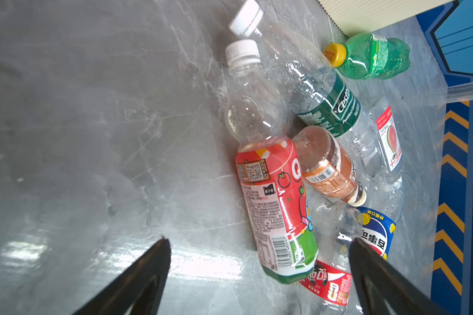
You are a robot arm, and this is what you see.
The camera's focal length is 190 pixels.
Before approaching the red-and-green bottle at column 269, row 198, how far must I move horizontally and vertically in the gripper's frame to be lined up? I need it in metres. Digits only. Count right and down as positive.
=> (0.009, 0.029)
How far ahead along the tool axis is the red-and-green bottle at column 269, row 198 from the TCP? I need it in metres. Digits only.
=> 0.067
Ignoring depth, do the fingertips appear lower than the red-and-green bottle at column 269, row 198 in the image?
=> yes
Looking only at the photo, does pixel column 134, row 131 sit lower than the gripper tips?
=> no
